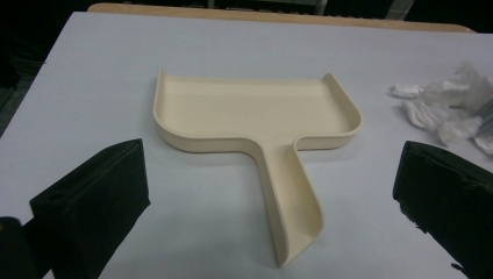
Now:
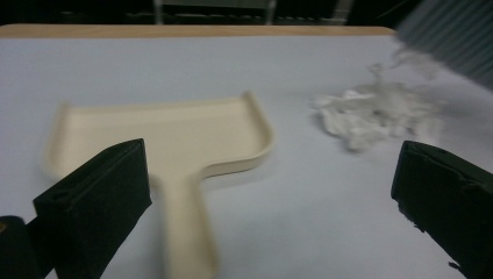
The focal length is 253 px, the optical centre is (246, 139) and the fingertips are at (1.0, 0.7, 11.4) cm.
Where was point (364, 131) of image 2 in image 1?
[454, 126]
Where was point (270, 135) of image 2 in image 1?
[358, 117]
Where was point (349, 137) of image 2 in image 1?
[438, 130]
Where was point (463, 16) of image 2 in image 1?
out of view
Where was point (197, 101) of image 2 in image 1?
[280, 80]
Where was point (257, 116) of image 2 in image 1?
[342, 99]
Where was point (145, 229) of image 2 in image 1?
[247, 194]
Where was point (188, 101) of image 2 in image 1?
[272, 79]
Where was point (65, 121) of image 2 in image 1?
[164, 86]
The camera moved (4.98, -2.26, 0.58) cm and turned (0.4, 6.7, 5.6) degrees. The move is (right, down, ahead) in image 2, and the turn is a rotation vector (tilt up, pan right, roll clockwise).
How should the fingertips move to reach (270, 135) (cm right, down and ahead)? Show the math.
In image 1: (358, 117)
Lens distortion: small
Corrected for the turn = (358, 117) rotated by (-0.4, -6.7, -5.6) degrees = (322, 111)
Shift in x = 322 - 270 = 52 px
Pixels from centre = 322 - 246 = 76 px
Depth = (focal length × move right - pixels from centre × move ahead) / shift = (253 × 4.98 - 76 × 0.58) / 52 = (1259.94 - 44.08) / 52 = 1215.86 / 52 = 23.4 cm
Right of the camera = (x - centre x) × depth / focal length = (270 - 246) × 23.4 / 253 = 2.2 cm
Down from the camera = (y - centre y) × depth / focal length = (135 - 139) × 23.4 / 253 = -0.4 cm
Offset = (right, down, depth) - fingertips = (2.2, -0.4, 23.4) - (1.0, 0.7, 11.4) = (1.2, -1.1, 12.0) cm
Between the fingers? no
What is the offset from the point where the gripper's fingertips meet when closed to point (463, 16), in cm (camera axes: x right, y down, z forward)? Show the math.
In image 1: out of view, so can't triangulate
Estimated depth ≈ 21.2 cm
Right of the camera = (x - centre x) × depth / focal length = (463 - 246) × 21.2 / 253 = 18.2 cm
Down from the camera = (y - centre y) × depth / focal length = (16 - 139) × 21.2 / 253 = -10.3 cm
Offset = (right, down, depth) - fingertips = (18.2, -10.3, 21.2) - (1.0, 0.7, 11.4) = (17.2, -11.0, 9.8) cm
Between the fingers? no
